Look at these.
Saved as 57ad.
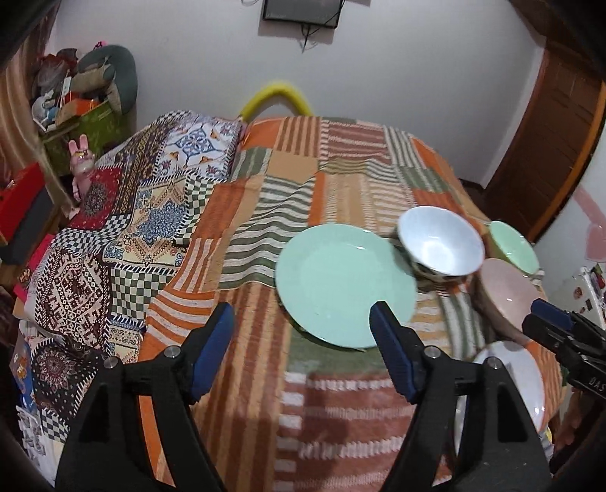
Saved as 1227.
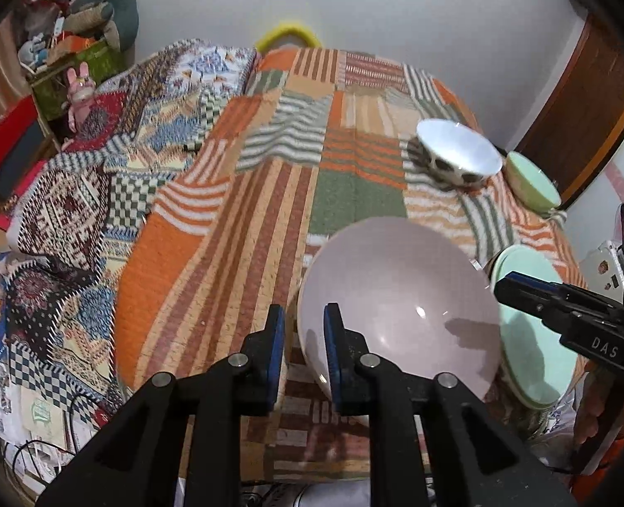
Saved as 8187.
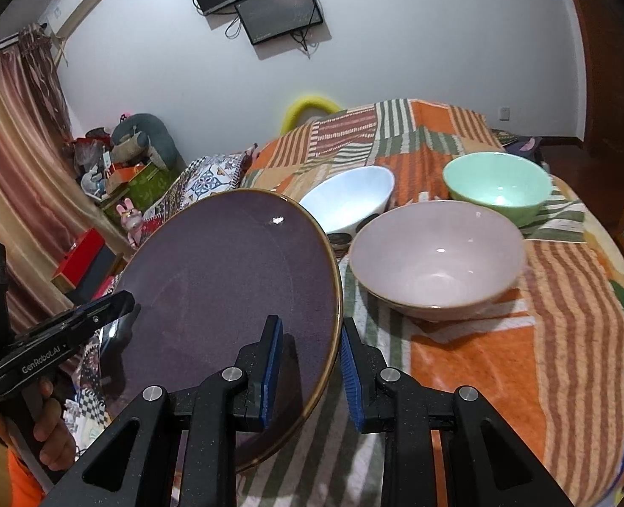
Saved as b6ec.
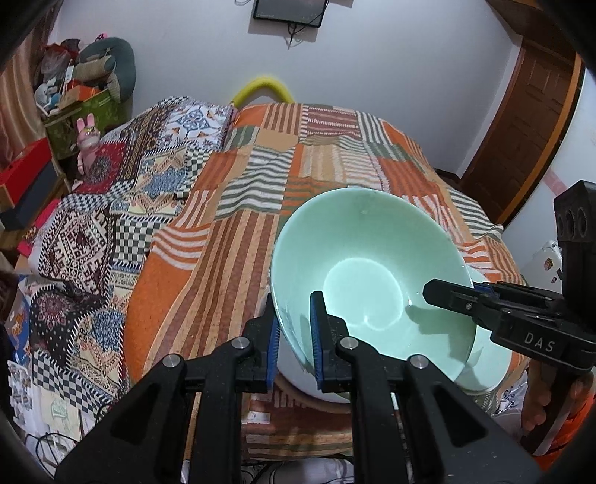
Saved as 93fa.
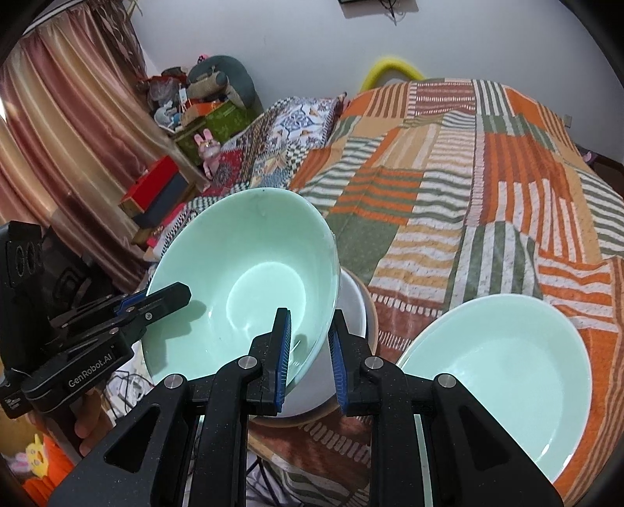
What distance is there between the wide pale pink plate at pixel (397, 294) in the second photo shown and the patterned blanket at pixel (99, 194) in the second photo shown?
51.7 cm
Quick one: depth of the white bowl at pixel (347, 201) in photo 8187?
37.9 cm
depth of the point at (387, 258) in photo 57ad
32.2 cm
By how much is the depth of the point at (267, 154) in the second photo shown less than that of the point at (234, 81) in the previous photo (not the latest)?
84.8 cm
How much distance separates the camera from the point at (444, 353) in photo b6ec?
11.9 cm
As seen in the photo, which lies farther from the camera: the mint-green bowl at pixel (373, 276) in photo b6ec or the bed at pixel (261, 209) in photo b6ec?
the bed
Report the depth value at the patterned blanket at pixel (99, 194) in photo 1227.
35.0 cm
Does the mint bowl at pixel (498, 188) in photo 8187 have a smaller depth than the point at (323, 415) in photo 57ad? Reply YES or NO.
NO
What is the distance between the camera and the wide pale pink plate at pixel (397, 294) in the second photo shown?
18.0 cm
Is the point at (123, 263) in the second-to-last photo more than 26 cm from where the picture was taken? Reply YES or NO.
YES
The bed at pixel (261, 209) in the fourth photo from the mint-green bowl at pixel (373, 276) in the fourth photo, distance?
23.3 cm
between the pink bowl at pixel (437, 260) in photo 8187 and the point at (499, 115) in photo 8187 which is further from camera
the point at (499, 115) in photo 8187
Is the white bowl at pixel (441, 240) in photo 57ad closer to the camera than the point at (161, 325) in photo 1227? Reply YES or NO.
NO
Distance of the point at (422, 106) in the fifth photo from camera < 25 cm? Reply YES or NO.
NO
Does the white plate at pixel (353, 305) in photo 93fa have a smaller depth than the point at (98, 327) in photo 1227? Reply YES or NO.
YES
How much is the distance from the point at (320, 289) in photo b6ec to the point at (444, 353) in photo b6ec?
10.1 cm
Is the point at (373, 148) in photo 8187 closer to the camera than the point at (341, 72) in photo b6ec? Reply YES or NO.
YES
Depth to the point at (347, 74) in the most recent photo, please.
112.5 cm
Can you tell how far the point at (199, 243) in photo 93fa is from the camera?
18.0 cm
